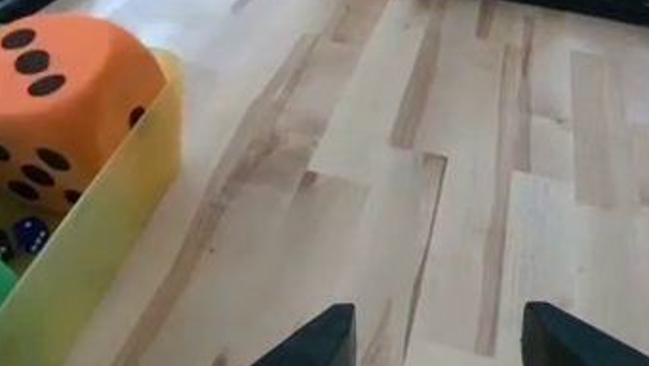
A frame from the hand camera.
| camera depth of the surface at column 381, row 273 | 0.34 meters |
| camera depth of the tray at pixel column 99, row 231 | 0.31 meters |
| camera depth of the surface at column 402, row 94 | 0.48 meters |
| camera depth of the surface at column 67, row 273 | 0.28 meters |
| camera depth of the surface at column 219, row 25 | 0.55 meters |
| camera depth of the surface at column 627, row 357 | 0.08 meters |
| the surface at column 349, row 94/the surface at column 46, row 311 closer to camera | the surface at column 46, row 311 |
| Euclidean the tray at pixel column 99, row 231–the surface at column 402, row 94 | 0.26 meters |
